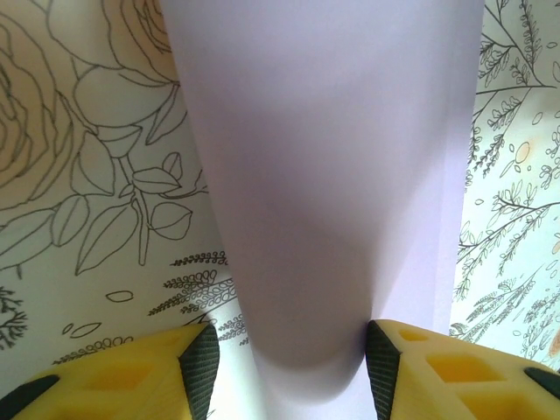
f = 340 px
### How far must the fingertips go to be at the paper seen at (331, 107), in centimeters? Answer in JSON.
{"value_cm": 6.1}

